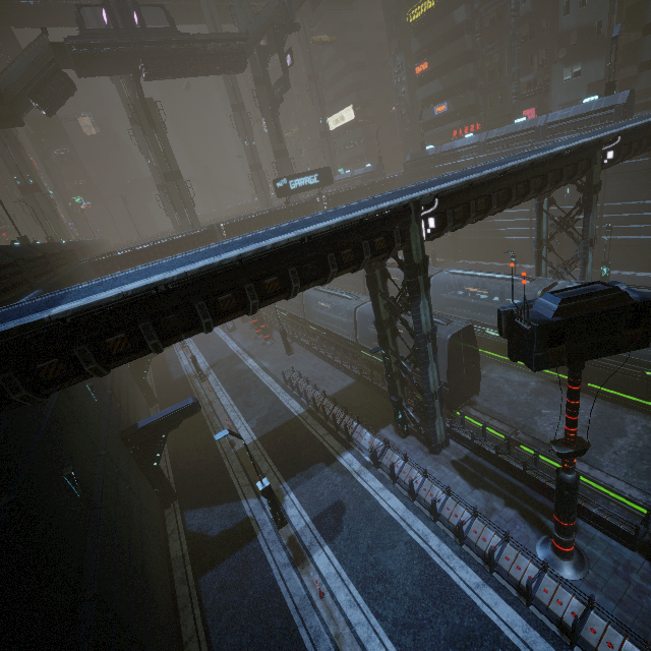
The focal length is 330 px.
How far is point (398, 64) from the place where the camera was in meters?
51.7

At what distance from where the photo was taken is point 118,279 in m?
8.83

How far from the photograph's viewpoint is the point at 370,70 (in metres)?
62.4

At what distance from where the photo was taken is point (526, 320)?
736 centimetres

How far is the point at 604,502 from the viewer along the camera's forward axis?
1306 centimetres

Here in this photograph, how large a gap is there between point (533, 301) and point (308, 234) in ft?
18.8

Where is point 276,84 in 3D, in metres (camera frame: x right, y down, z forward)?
(-6.39, -31.16, 42.16)

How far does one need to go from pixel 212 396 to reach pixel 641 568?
82.0 feet

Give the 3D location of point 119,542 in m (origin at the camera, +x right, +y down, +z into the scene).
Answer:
(-6.31, 6.65, 9.97)

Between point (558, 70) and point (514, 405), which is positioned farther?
point (558, 70)

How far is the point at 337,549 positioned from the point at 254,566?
3.42m

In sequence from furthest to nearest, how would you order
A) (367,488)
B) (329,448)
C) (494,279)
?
1. (494,279)
2. (329,448)
3. (367,488)

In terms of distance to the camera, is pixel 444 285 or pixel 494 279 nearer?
pixel 494 279

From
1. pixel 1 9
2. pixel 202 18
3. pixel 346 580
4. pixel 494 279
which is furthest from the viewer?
pixel 202 18

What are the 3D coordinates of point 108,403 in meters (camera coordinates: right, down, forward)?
(-10.78, 3.86, 16.16)

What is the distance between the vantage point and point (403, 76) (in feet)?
169

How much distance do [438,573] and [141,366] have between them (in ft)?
79.1

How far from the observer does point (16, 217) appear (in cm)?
5669

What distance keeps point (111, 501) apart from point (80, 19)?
1658 inches

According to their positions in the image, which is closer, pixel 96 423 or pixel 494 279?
pixel 96 423

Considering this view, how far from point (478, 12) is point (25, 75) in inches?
1929

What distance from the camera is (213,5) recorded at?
4828 cm

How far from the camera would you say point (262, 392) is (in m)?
25.0
